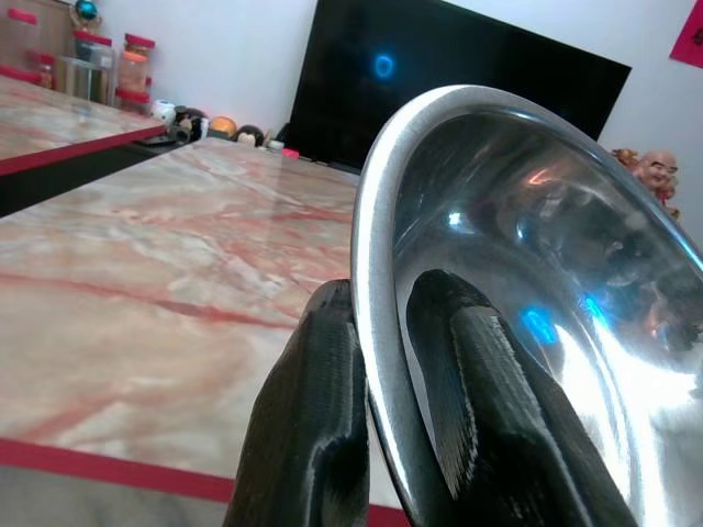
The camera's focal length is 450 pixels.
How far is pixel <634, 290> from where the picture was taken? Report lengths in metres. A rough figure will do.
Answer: Approximately 0.18m.
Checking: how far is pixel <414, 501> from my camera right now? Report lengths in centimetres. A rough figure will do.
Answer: Its depth is about 6cm.
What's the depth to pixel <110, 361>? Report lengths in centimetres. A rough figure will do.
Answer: Its depth is about 27cm.
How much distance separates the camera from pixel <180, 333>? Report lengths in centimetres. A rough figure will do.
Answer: Looks like 32cm.
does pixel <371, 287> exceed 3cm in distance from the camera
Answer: yep
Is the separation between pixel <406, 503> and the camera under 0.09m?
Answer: yep
